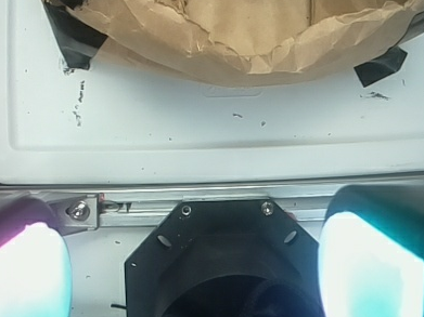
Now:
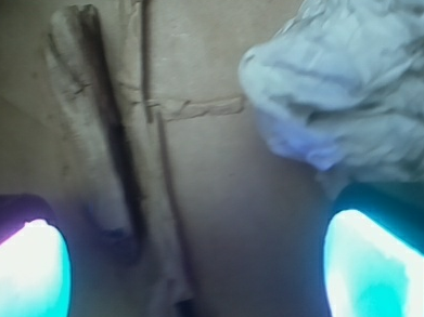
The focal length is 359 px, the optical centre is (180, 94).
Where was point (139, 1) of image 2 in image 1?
out of view
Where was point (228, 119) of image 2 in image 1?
out of view
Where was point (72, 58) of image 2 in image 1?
out of view
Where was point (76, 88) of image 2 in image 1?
out of view
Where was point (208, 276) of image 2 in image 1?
out of view
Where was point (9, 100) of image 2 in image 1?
out of view
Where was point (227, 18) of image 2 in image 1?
out of view
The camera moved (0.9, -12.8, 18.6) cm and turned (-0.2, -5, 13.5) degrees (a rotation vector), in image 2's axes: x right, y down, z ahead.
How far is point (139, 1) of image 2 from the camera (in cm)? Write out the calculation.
Match in image 1: out of view, so can't triangulate
Estimated depth ≈ 9.8 cm
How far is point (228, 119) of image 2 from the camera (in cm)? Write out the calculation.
Match in image 1: out of view, so can't triangulate
Estimated depth ≈ 9.7 cm
